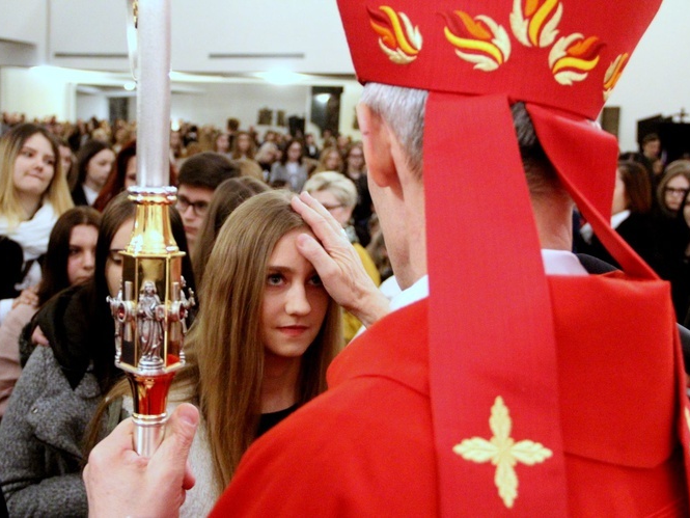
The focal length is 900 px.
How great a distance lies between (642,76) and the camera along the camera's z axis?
1349cm

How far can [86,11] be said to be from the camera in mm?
16590

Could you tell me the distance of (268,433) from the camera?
1066 mm

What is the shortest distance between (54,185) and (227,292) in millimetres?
2845

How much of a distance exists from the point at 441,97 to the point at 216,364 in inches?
42.7

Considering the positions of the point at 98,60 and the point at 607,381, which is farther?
the point at 98,60

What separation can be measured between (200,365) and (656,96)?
12.7m

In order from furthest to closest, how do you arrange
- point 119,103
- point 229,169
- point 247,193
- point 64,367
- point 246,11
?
point 119,103 → point 246,11 → point 229,169 → point 247,193 → point 64,367

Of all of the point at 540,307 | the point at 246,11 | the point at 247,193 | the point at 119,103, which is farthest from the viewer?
the point at 119,103

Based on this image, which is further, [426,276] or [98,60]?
[98,60]

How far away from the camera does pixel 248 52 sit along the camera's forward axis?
1582cm

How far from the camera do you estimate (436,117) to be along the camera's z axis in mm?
1090

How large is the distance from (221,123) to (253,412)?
1680 centimetres

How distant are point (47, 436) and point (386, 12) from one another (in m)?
1.57

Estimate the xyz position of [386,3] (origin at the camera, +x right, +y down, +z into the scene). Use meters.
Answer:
(0.05, -0.32, 1.14)

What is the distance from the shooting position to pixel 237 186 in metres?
3.20

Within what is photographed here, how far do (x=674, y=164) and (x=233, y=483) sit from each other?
20.9 ft

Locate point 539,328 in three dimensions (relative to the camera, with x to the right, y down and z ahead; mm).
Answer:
(215, 77, 1008)

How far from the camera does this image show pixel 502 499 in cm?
100

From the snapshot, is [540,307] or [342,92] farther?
[342,92]

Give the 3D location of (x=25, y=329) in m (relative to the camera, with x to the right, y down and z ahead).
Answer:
(-1.05, 0.23, 2.94)

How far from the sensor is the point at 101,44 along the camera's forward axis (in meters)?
16.6

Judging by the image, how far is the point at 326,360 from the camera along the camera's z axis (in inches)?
86.1
